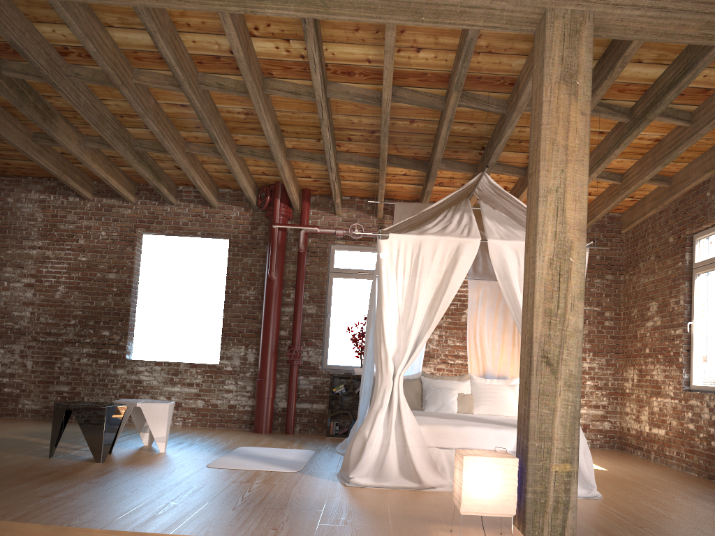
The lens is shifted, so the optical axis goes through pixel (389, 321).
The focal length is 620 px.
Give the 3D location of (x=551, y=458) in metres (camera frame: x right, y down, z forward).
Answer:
(0.91, 0.77, 3.42)

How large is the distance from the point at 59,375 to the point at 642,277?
803 centimetres

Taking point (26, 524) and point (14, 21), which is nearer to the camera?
point (26, 524)

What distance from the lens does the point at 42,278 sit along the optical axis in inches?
339

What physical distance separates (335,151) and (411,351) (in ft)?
9.68

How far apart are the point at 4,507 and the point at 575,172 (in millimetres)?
3903

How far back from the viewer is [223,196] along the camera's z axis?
28.7ft

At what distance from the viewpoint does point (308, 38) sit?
14.8ft

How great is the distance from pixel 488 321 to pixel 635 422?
256 centimetres

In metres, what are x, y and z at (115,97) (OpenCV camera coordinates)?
(-2.74, -2.24, 6.16)

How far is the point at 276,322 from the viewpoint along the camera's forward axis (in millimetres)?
8363

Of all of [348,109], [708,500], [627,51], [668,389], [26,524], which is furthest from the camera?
[668,389]

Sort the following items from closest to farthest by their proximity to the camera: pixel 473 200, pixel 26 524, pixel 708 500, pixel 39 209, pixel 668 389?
pixel 26 524 → pixel 708 500 → pixel 668 389 → pixel 473 200 → pixel 39 209

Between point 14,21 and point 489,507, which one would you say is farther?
point 14,21

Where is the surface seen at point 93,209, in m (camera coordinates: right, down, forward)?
(-4.17, -1.58, 8.69)

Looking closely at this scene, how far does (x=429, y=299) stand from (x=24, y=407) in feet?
21.0

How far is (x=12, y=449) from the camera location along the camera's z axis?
19.0 feet

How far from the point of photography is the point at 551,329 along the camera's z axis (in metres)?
3.48

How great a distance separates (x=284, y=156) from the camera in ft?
23.2

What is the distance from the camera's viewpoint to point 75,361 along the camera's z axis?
336 inches

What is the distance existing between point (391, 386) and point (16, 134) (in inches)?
204

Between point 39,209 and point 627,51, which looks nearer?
point 627,51

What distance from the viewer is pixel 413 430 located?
5.15 metres
